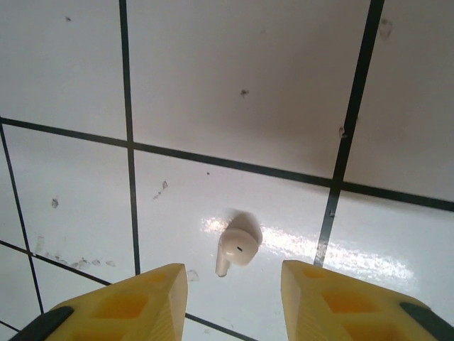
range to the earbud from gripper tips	4 cm
